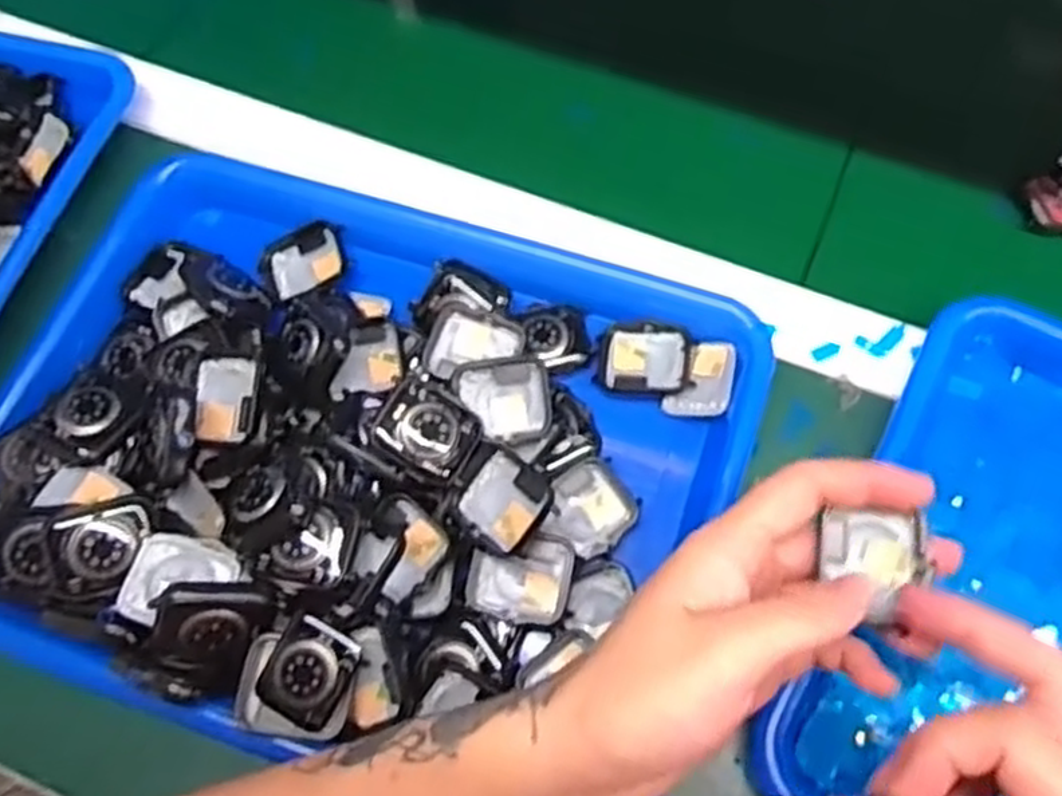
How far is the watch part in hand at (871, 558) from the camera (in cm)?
32.2
